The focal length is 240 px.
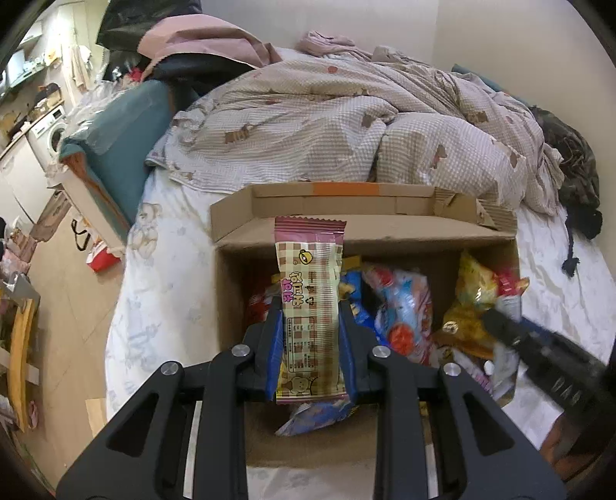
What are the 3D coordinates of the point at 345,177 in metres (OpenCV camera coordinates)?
(0.064, -0.121, 0.400)

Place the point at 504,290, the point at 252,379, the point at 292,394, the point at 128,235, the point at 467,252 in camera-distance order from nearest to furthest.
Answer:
the point at 252,379
the point at 292,394
the point at 504,290
the point at 467,252
the point at 128,235

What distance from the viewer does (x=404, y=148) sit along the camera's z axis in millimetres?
367

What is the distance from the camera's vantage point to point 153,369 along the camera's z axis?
0.23 metres

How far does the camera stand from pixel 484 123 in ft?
1.30

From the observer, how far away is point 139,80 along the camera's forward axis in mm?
466

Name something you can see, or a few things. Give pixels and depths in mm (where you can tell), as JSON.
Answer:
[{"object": "dark garment", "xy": [573, 169]}, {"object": "teal cushion", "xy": [123, 142], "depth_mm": 330}, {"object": "crumpled checked duvet", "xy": [346, 115], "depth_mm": 401}]

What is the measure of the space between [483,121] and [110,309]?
4.661 feet

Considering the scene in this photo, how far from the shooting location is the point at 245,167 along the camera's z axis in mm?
466

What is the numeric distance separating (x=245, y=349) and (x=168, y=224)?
391 mm

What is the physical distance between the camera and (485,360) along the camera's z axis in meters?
0.18

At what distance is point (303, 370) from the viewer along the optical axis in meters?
0.10

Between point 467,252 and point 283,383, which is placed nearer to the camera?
point 283,383

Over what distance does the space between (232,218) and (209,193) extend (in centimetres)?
26.4

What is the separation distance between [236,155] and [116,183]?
26.9 centimetres

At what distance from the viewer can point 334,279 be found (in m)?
0.11

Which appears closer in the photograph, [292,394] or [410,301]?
[292,394]

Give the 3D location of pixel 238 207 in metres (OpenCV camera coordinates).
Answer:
(-0.073, -0.040, 0.233)
